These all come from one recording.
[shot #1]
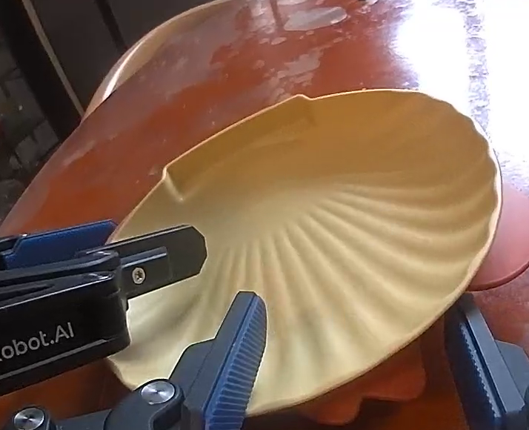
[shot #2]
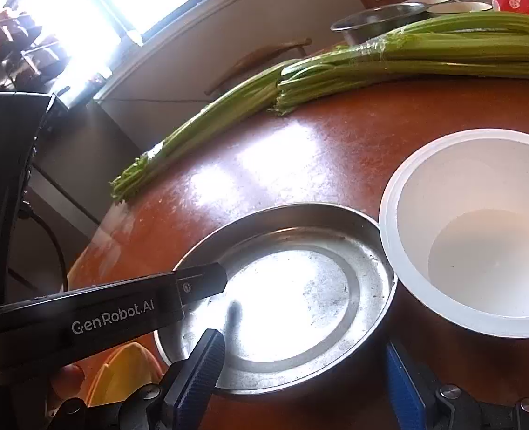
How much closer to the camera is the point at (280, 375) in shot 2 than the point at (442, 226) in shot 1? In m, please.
0.021 m

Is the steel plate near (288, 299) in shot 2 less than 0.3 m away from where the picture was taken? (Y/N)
Y

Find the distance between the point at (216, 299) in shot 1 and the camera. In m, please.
about 0.161 m

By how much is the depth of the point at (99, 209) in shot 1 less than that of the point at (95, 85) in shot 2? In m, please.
0.612 m

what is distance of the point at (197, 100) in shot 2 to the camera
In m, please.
about 1.220 m

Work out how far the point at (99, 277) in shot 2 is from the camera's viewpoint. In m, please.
about 0.388 m

